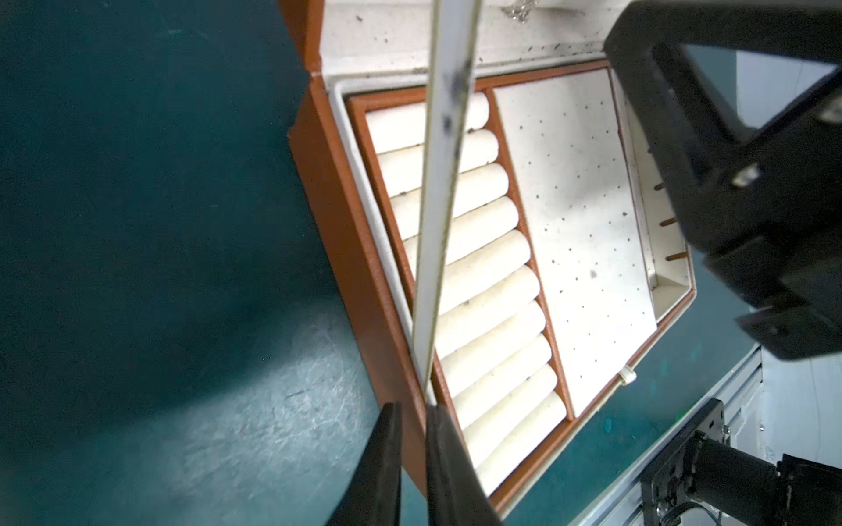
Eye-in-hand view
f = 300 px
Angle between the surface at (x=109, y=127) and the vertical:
90 degrees
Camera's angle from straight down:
30 degrees
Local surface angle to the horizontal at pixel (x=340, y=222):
89 degrees
